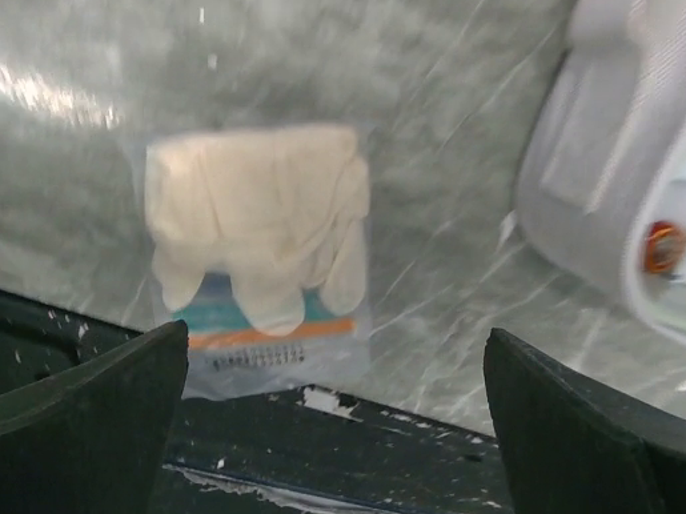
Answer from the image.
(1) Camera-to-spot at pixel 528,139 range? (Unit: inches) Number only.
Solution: 9.1
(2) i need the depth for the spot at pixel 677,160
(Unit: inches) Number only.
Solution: 6.0
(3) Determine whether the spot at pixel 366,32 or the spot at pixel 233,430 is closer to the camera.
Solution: spot at pixel 366,32
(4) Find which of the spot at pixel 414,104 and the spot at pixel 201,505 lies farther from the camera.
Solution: spot at pixel 201,505
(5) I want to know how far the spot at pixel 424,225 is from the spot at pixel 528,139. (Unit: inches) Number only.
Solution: 2.4
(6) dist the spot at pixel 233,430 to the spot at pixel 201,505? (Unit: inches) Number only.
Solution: 1.9
